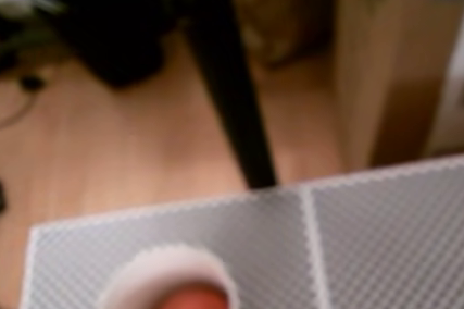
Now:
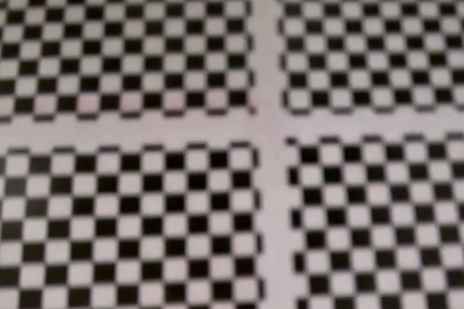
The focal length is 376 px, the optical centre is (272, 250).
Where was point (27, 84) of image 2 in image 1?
out of view
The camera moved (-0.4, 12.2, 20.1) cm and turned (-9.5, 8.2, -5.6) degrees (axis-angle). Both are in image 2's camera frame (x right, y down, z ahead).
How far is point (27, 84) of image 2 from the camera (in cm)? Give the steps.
Match in image 1: out of view, so can't triangulate
Depth ~ 11.5 cm
